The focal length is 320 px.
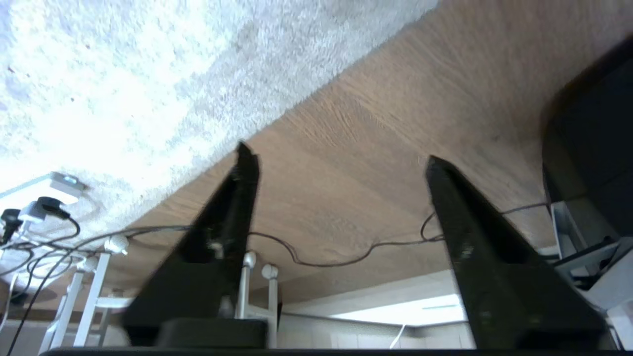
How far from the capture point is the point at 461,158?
0.557 meters

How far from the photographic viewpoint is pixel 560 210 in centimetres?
46.9

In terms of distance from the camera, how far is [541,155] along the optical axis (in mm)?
548

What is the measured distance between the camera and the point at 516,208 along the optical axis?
741 mm
